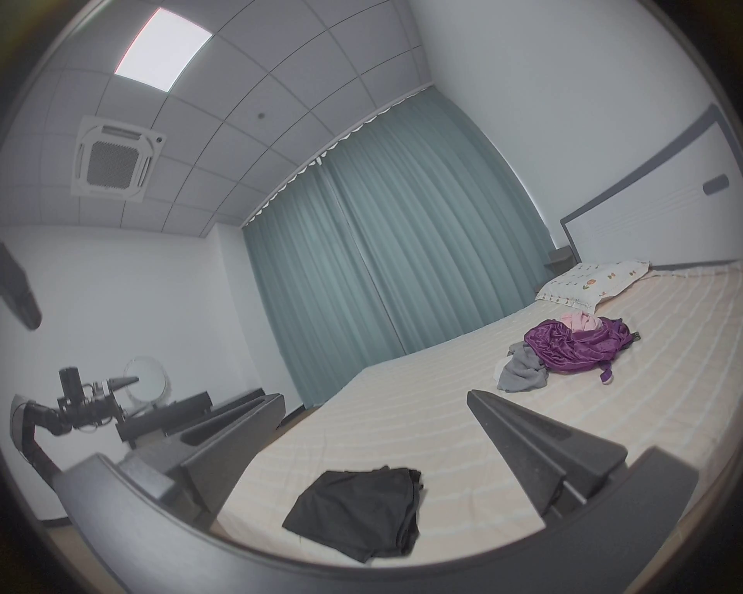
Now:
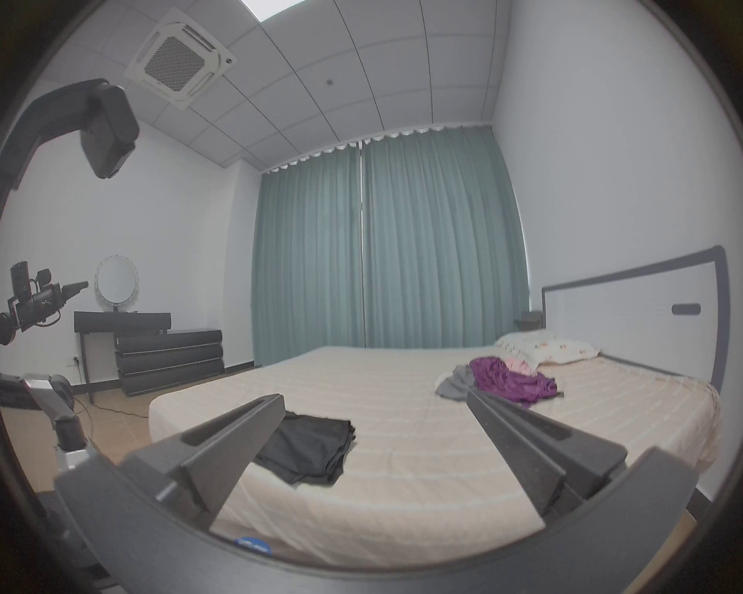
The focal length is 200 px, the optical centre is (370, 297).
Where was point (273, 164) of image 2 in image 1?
[247, 215]
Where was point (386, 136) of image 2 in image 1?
[339, 141]
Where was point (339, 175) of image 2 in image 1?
[312, 197]
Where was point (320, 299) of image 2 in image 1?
[343, 323]
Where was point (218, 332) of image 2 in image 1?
[260, 390]
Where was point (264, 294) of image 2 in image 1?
[289, 338]
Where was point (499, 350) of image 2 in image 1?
[546, 307]
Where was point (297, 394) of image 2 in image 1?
[348, 441]
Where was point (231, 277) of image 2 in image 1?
[252, 335]
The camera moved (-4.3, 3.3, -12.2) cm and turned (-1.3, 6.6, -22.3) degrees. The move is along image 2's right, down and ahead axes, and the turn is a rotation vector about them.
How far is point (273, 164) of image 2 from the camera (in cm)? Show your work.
In image 1: (247, 215)
Lens distortion: too large to triangulate
Estimated depth ≈ 252.0 cm
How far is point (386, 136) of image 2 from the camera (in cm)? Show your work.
In image 1: (339, 141)
Lens distortion: too large to triangulate
Estimated depth ≈ 212.3 cm
